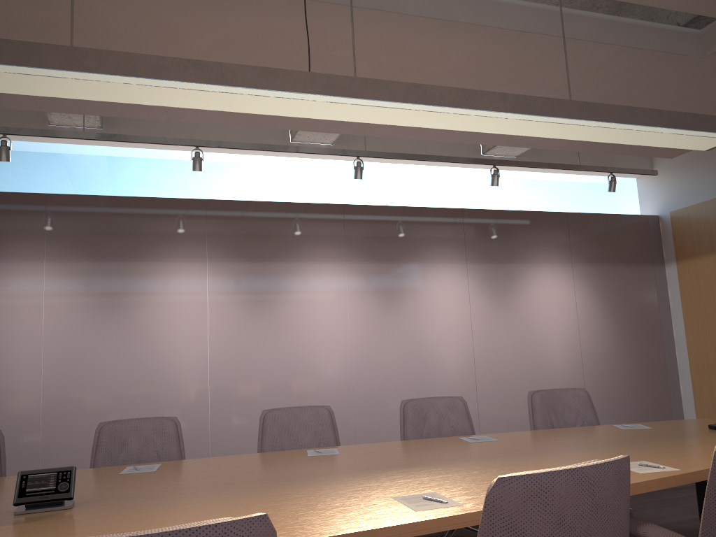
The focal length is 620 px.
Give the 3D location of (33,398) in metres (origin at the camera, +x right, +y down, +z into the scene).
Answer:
(-3.07, 1.23, 5.86)

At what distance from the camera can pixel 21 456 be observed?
5.76 metres

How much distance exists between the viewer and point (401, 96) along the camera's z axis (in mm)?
2946

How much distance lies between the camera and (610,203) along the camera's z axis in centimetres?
891

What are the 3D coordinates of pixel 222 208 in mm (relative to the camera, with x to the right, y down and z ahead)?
(-1470, -657, 6736)

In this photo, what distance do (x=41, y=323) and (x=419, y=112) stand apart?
184 inches

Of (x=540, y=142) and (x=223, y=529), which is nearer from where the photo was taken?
(x=223, y=529)

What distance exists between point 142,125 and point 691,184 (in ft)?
22.7

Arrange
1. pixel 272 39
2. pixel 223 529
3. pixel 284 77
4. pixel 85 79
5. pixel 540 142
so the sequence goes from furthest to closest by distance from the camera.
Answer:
pixel 540 142
pixel 272 39
pixel 284 77
pixel 85 79
pixel 223 529

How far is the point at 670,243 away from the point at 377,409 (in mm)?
4793

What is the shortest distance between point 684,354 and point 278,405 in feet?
18.1

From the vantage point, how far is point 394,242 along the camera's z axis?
7.34 meters

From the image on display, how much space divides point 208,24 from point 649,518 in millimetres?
4426

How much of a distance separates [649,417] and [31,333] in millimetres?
7411

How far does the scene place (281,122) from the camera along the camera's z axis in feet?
15.9

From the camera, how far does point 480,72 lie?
4.15 m

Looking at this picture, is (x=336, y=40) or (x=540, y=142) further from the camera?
(x=540, y=142)

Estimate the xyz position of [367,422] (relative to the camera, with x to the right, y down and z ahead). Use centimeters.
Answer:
(10, 171, 689)

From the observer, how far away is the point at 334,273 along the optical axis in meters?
7.04

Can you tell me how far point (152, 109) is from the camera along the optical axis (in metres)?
4.47

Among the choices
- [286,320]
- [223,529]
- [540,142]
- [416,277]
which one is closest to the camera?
[223,529]

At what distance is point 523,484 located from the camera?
1436mm

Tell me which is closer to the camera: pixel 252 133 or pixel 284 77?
pixel 284 77
